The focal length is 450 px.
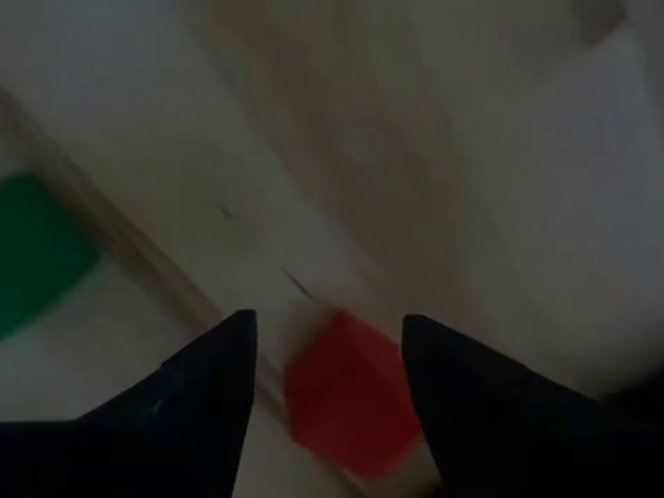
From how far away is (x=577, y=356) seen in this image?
161mm

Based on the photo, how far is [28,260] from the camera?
4.05 inches

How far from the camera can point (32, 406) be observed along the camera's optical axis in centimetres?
13.5

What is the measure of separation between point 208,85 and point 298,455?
126mm

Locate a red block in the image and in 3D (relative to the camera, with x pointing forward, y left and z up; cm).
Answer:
[352,394], at (12.6, -0.5, -4.0)

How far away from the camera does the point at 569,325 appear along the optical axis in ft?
0.510

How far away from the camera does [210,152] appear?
0.115 meters

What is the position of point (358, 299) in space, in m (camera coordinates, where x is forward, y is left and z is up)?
(0.139, -0.008, -0.015)

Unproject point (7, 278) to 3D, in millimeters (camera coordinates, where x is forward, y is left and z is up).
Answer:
(101, 78, -7)

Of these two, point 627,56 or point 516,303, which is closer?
point 627,56

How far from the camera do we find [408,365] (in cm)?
10.3

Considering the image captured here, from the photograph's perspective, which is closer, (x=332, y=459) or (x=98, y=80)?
(x=98, y=80)

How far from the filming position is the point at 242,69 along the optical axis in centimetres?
10.9

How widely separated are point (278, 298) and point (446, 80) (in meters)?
0.075

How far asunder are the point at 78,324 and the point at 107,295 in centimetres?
1.4

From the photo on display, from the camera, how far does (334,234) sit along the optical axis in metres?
0.129

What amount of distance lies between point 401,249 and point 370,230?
0.039ft

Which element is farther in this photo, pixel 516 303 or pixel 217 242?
pixel 516 303
